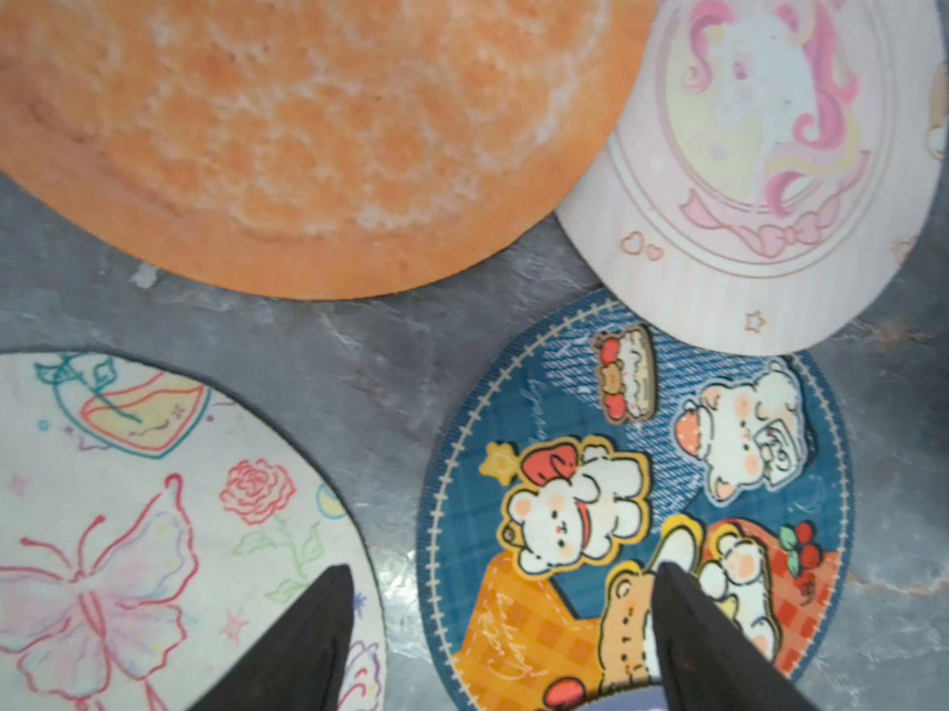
If the hand keeps moving straight where it points, how far until the fingertips are level with the butterfly coaster @ <94, 535> in centimetres?
2.4 cm from the fingertips.
what sideways move puts the gripper in line with the butterfly coaster @ <94, 535> in centimetres?
I'd say 11.8 cm left.
